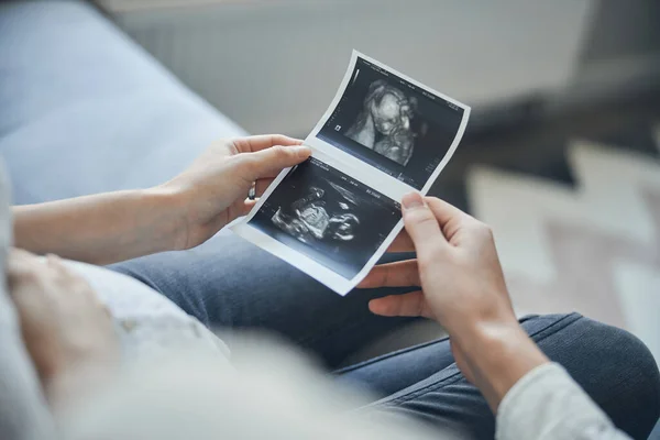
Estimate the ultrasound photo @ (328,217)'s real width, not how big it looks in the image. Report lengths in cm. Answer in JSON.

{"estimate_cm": 10.0}

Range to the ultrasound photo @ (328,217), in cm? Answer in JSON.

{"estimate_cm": 90.6}

